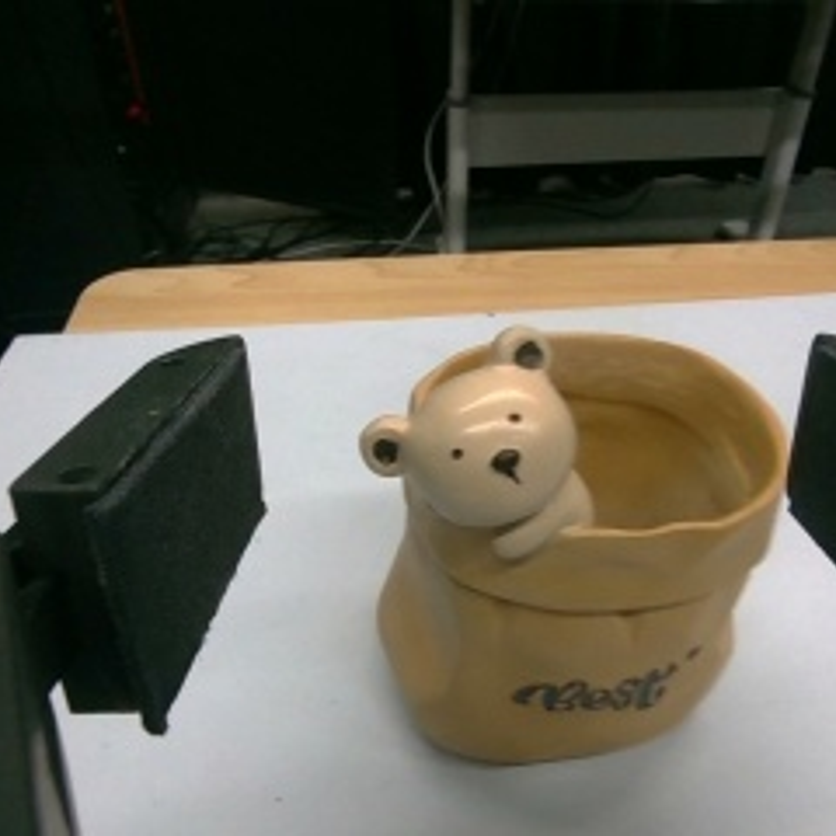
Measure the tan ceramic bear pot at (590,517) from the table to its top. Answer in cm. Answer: roughly 10 cm
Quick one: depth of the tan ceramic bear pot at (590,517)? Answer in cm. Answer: roughly 14 cm
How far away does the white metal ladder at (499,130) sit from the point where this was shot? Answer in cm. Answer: roughly 167 cm
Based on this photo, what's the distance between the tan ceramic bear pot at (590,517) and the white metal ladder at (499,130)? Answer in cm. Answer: roughly 166 cm
